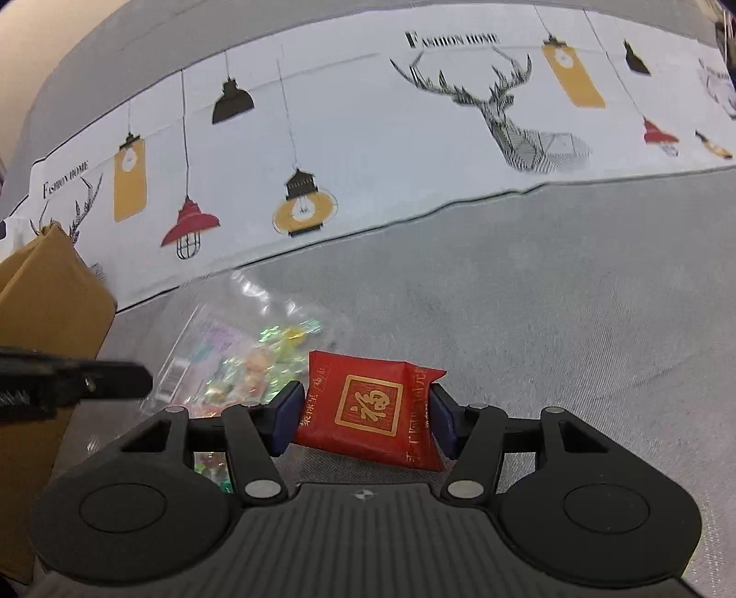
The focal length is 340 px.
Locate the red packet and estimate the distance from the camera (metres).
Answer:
[368,410], 0.132 metres

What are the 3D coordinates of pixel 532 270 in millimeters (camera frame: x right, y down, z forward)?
(117, -29, 223)

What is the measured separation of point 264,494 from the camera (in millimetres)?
55

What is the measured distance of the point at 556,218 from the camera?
252 mm

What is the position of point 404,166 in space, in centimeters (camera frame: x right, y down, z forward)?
(3.7, -14.4, 32.0)

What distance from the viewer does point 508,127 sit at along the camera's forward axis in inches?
12.38

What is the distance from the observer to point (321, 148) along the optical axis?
334 millimetres

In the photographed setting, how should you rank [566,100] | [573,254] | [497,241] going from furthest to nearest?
[566,100] > [497,241] > [573,254]

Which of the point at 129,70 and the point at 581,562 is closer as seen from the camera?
the point at 581,562

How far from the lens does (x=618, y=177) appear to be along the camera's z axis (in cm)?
27.6

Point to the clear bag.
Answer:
(249, 364)

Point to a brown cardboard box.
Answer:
[51,299]

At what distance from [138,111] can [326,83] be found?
28.4 centimetres

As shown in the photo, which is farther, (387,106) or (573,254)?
(387,106)

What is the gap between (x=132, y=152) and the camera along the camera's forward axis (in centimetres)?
35.6

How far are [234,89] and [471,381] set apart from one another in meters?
0.421

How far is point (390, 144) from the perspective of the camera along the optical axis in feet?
1.071

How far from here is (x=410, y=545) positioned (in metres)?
0.044

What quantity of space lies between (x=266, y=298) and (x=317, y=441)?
159mm

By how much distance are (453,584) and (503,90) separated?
444 millimetres
